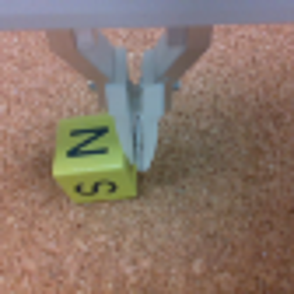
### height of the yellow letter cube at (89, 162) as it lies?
Its top is 37 mm up.

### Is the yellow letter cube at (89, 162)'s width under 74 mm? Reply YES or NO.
YES.

